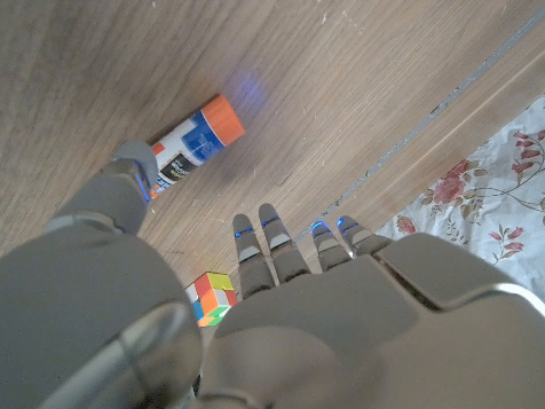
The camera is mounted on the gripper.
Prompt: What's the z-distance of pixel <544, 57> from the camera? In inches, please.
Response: Looks like 13 inches.

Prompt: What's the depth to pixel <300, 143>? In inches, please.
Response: Roughly 10 inches from the viewpoint.

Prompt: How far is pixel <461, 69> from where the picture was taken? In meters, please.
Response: That's 0.28 meters.

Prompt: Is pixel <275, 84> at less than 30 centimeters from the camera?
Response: yes

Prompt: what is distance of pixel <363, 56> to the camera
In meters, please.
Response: I'd say 0.21 meters.

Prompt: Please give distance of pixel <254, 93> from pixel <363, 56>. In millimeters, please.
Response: approx 96 millimeters

